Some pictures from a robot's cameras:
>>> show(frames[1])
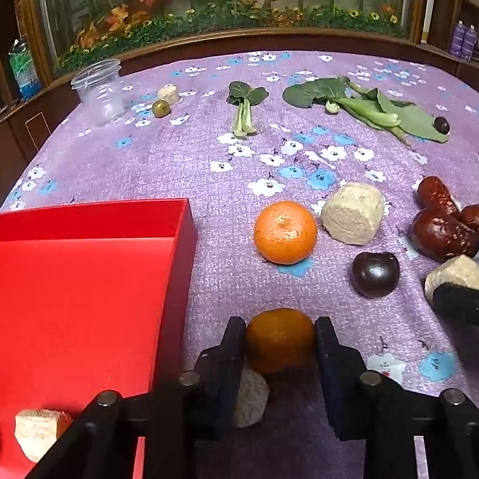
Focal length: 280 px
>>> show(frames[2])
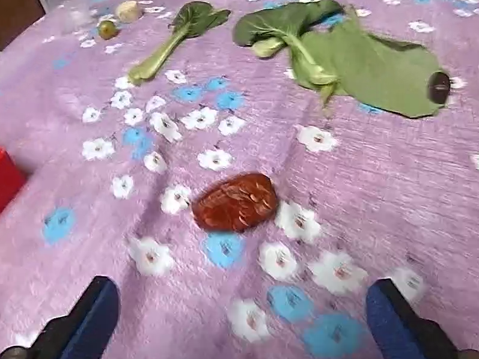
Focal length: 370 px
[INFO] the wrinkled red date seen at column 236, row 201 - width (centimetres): 2.9
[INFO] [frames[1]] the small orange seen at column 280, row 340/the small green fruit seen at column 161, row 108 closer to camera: small orange
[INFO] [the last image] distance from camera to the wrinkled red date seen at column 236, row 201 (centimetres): 18.5
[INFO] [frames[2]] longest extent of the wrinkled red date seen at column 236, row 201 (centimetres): 4.4
